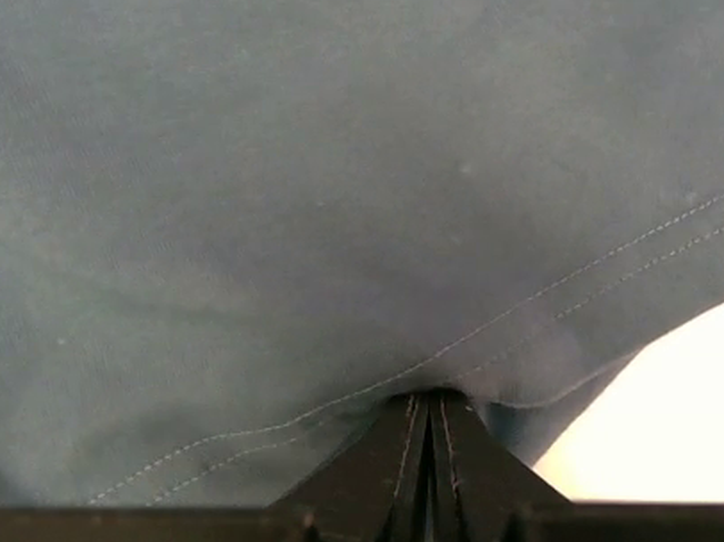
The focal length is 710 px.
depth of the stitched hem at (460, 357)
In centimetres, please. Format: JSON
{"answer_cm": 13.8}

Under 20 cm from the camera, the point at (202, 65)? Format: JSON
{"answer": true}

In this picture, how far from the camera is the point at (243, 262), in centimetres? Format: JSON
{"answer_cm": 13.6}

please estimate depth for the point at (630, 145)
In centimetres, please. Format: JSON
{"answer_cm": 13.7}

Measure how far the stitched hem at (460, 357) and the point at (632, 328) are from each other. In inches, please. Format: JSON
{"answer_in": 1.5}

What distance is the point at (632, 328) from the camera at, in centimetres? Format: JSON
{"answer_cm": 14.2}

